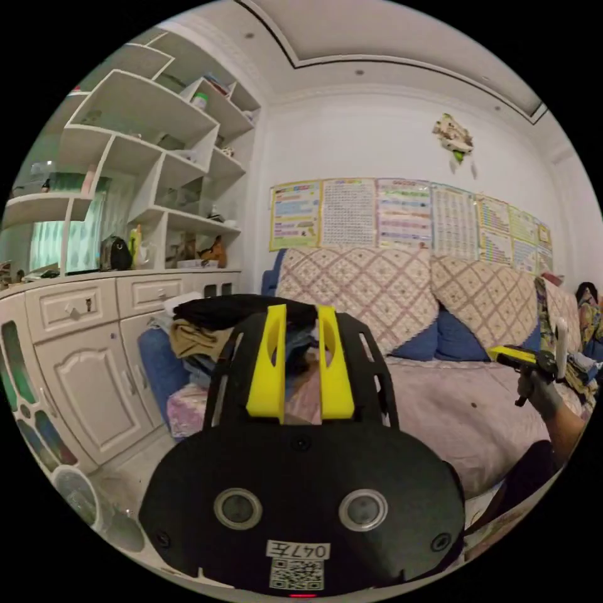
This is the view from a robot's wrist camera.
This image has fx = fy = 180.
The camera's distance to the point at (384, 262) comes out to 1.10 m.
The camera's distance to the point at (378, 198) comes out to 1.38 m.
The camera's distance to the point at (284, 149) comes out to 1.58 m.
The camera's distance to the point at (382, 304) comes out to 1.04 m.
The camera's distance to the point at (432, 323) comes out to 0.96 m.
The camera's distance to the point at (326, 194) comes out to 1.52 m.
